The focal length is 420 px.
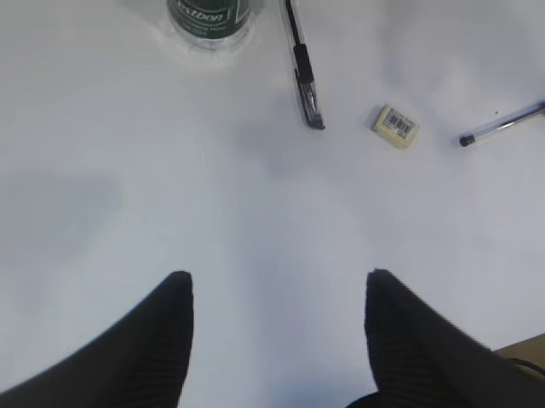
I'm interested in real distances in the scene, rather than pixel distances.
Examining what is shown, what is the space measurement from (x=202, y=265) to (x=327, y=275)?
0.094 m

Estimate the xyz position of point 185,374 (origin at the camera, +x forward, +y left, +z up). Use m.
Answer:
(0.111, 0.023, -0.048)

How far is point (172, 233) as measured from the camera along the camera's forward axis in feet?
0.994

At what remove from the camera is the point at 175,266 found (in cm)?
30.1

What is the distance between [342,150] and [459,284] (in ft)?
0.464

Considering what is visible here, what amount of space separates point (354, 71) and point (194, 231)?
0.180 metres

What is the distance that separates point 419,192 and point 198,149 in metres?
0.178

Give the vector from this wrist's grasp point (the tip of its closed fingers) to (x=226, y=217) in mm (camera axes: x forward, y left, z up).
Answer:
(190, 36, 12)

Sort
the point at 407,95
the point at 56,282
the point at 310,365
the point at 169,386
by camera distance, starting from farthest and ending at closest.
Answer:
the point at 407,95
the point at 310,365
the point at 56,282
the point at 169,386

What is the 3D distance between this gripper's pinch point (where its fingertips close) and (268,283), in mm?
193

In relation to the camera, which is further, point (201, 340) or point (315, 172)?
point (315, 172)

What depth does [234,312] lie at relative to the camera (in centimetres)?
30.4

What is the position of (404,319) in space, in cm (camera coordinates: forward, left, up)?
(9.0, -2.8, -2.8)

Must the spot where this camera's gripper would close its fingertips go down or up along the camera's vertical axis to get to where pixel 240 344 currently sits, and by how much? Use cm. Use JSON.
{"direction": "down", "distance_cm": 7.9}

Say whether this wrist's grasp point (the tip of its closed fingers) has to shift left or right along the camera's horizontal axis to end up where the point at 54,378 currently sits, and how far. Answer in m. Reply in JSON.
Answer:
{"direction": "left", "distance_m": 0.038}

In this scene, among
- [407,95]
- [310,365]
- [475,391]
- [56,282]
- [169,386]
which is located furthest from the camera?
[407,95]

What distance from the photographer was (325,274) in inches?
12.53

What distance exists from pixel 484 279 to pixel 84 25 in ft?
1.196

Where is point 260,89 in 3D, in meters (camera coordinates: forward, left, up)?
(0.326, 0.010, 0.079)

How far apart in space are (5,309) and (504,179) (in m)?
0.388

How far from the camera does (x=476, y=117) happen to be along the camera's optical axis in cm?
35.4

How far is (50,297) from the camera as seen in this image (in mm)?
285

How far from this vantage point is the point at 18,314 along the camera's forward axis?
28.1 centimetres

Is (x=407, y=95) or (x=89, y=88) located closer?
(x=89, y=88)

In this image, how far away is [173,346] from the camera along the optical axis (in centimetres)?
9.9

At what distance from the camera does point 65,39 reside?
0.306 meters
